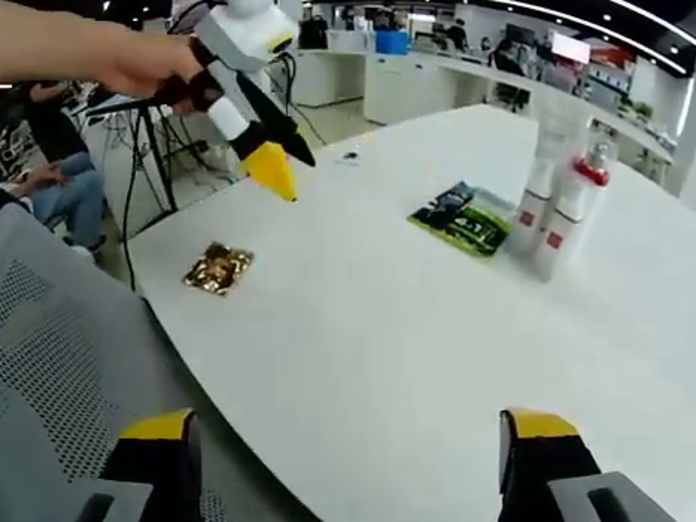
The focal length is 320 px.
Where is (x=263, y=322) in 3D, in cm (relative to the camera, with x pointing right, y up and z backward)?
(-7.3, -5.3, -26.1)

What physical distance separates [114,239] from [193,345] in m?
1.828

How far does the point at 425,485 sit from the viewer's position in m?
0.161

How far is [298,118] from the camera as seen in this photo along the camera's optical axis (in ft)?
10.408

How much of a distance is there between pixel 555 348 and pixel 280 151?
29.7 cm

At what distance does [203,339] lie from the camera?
0.805ft

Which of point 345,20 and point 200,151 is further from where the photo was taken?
point 345,20

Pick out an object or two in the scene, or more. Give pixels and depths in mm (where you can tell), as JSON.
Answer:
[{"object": "grey mesh chair", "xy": [2, 418]}, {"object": "bottles", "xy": [558, 217], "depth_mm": 259}]

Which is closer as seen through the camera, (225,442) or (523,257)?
(225,442)

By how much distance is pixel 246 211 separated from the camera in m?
0.393

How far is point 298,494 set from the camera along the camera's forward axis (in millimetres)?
157

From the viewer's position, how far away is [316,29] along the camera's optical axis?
2891 millimetres

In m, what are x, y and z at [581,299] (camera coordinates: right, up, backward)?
(0.264, -0.039, -0.284)

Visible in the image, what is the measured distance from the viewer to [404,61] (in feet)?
7.882

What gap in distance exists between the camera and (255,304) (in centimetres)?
27.7

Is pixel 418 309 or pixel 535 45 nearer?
pixel 418 309

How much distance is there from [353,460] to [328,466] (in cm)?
1.7

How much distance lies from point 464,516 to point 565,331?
7.91 inches
